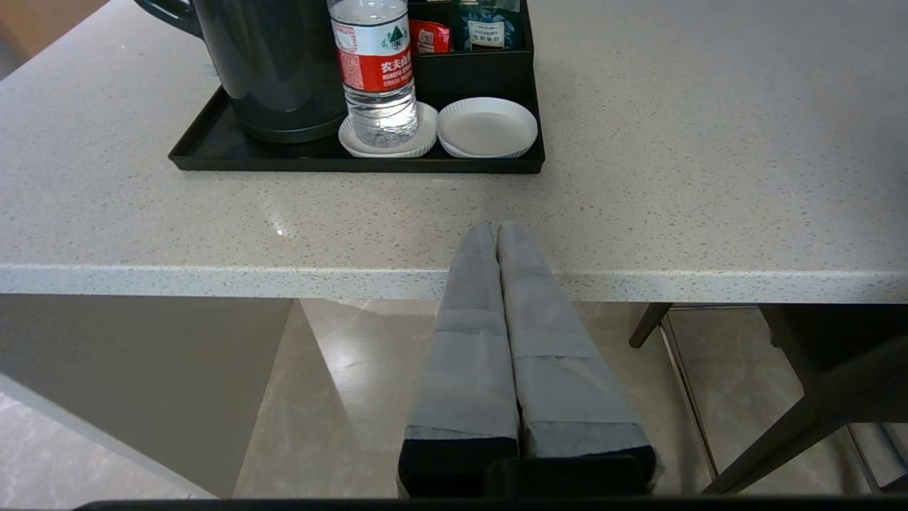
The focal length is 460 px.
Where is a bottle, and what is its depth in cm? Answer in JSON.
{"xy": [370, 22], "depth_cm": 35.6}
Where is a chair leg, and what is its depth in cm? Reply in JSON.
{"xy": [657, 313], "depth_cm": 106.2}
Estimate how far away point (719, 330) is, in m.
1.23
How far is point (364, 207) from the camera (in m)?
0.40
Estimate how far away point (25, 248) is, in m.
0.38
